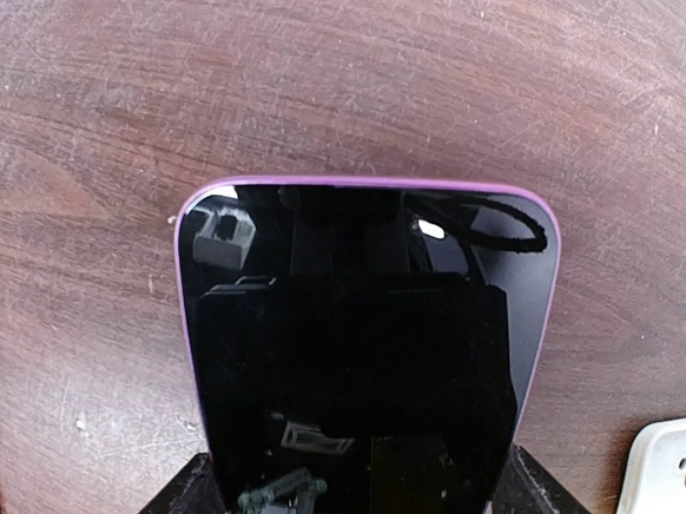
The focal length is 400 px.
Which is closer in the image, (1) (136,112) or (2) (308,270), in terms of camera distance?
(2) (308,270)

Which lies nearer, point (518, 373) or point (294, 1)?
point (518, 373)

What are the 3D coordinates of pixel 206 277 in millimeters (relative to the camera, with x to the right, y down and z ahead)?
(-29, 4, 83)

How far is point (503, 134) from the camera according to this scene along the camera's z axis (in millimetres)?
147

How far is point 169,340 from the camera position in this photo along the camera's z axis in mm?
131

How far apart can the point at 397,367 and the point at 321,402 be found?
19mm

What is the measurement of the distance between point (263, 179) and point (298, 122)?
26 mm

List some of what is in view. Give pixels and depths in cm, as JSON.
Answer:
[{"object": "purple-edged phone", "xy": [361, 360], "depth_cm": 8.5}]

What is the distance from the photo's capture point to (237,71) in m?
0.145

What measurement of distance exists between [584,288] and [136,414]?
18.1 centimetres

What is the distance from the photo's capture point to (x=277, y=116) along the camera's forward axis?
0.144 meters

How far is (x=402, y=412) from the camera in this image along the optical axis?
87 millimetres

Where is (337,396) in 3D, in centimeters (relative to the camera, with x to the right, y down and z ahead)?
(-0.1, 3.1, 8.6)

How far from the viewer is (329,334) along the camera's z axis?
8.4 cm

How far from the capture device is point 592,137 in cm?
15.0

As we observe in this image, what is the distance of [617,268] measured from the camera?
14.3 centimetres

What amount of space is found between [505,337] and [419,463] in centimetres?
3.8

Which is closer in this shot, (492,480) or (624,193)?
(492,480)
